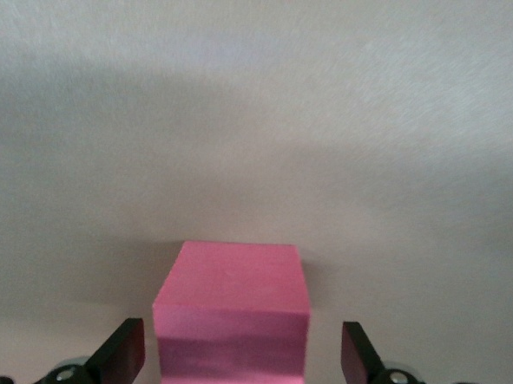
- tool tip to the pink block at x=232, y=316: 4.7 cm
